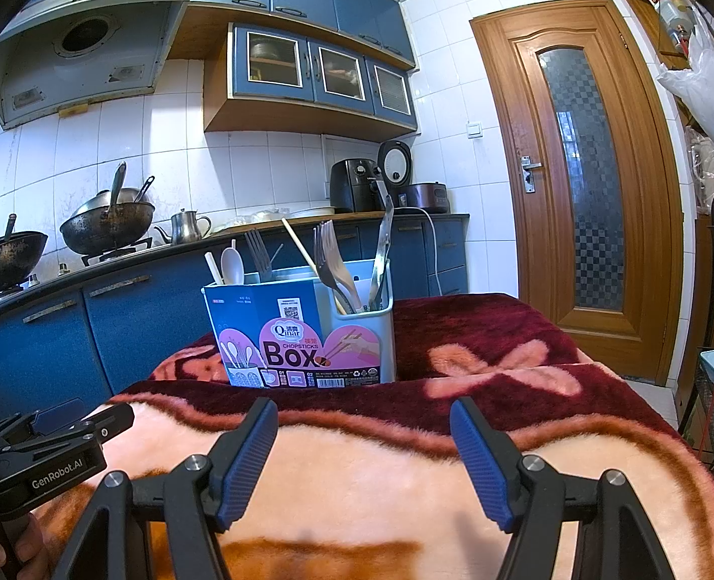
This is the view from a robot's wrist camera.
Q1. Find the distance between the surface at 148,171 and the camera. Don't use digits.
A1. Ninety-five centimetres.

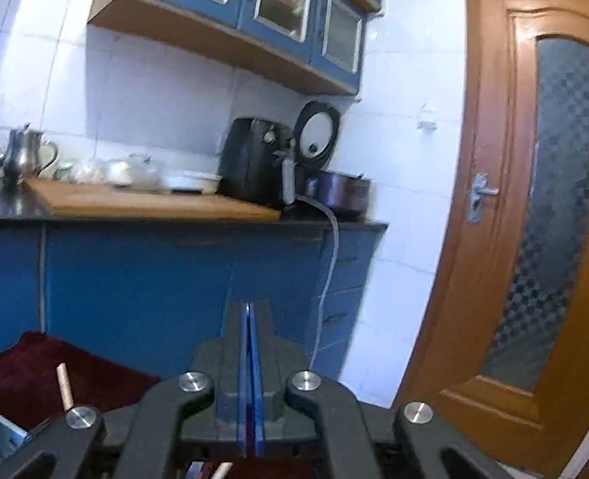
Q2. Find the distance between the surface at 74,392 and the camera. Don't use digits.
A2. Thirty-eight centimetres.

